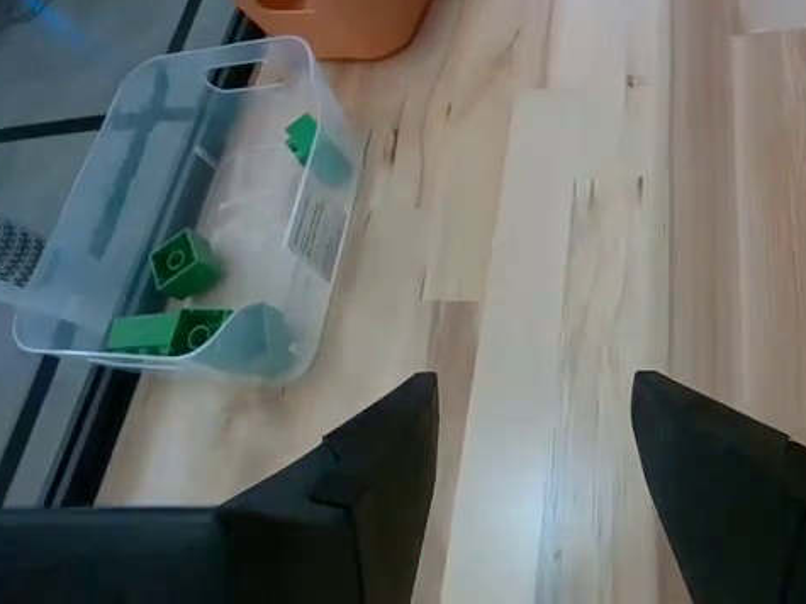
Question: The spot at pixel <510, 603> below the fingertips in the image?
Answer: yes

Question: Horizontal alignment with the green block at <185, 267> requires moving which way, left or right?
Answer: left

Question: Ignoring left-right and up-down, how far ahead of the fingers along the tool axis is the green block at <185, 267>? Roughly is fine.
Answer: 241 mm

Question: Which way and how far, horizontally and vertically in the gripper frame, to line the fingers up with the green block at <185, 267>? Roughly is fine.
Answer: left: 202 mm and down: 42 mm

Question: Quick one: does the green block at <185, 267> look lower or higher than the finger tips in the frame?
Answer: higher

